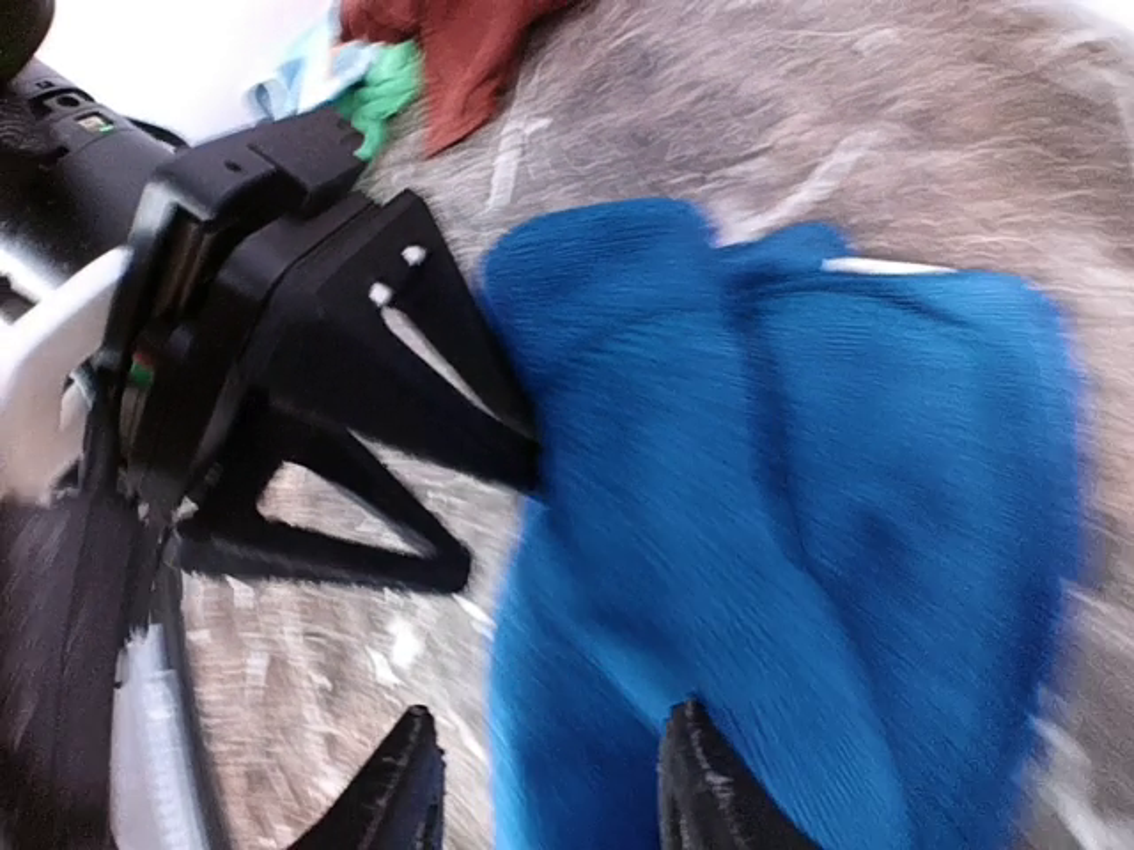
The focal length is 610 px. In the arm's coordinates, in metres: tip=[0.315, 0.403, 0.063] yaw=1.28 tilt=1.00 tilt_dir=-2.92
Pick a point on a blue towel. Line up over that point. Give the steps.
Blue towel: pixel (801, 521)
Going straight down, the gripper lands at: (659, 713)
Offset right in the picture ≈ 0.033 m
Offset up in the picture ≈ 0.040 m
Picture right, in the arm's axes = (cos(yaw), sin(yaw)) = (cos(1.28), sin(1.28)) = (0.287, 0.958)
Picture up, in the arm's axes = (-sin(yaw), cos(yaw)) = (-0.958, 0.287)
Move = offset right × picture right + offset up × picture up = 0.033 × (0.287, 0.958) + 0.040 × (-0.958, 0.287) = (-0.029, 0.043) m
Goal = tip + move = (0.315, 0.403) + (-0.029, 0.043) = (0.286, 0.446) m
Length of the move = √((-0.029)² + 0.043²) = 0.052 m
Already lined up (within 0.02 m)? 0.052 ≥ 0.02, so no
